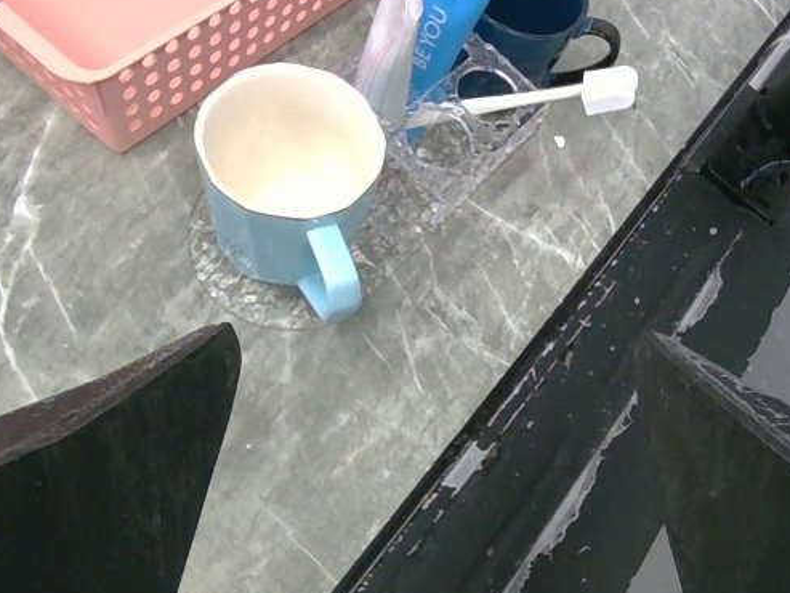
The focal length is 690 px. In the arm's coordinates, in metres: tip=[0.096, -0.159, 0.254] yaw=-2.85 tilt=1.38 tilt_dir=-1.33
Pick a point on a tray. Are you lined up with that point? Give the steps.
Tray: at (435, 185)
Going straight down, the gripper lands at: (315, 504)
Offset right in the image ≈ 0.041 m
Offset up in the image ≈ 0.165 m
Image right, in the arm's axes = (cos(yaw), sin(yaw)) = (cos(-2.85), sin(-2.85)) = (-0.958, -0.287)
Image up, in the arm's axes = (-sin(yaw), cos(yaw)) = (0.287, -0.958)
Move = offset right × image right + offset up × image up = 0.041 × (-0.958, -0.287) + 0.165 × (0.287, -0.958) = (0.008, -0.170) m
Goal = tip + move = (0.096, -0.159) + (0.008, -0.170) = (0.104, -0.329) m
Distance to move = √(0.008² + (-0.170)²) = 0.170 m
Lined up (within 0.02 m)? 0.170 ≥ 0.02, so no
